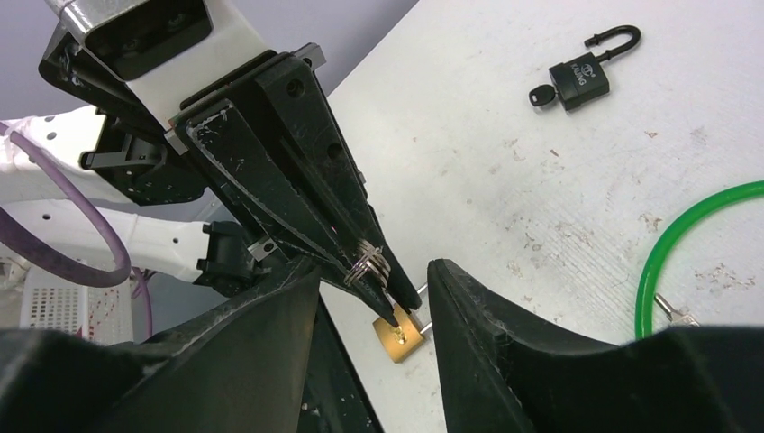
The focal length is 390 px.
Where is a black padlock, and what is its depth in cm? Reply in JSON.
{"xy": [579, 80], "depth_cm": 42.7}
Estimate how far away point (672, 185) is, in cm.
36.7
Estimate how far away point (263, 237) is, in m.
0.217
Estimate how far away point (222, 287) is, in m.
0.496
